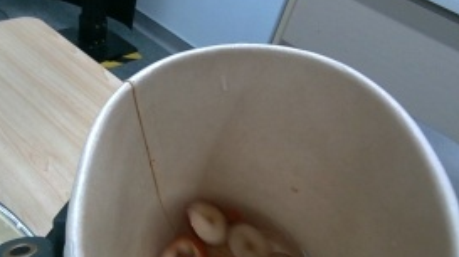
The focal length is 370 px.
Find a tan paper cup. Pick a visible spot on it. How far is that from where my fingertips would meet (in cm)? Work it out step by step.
Where the fingertips would meet: at (237, 177), depth ≈ 11.2 cm
Tan paper cup: at (251, 126), depth ≈ 11.9 cm
Ahead = object depth - fingertip depth = 11.9 - 11.2 = 0.7 cm
Right of the fingertips ≈ 0.5 cm
Down from the fingertips ≈ -1.6 cm
Straight-line distance = √(ahead² + right² + down²) = √(0.7² + 0.5² + (-1.6)²) = 1.8 cm
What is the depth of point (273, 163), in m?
0.128
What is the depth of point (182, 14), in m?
1.725
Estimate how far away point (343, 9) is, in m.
1.291
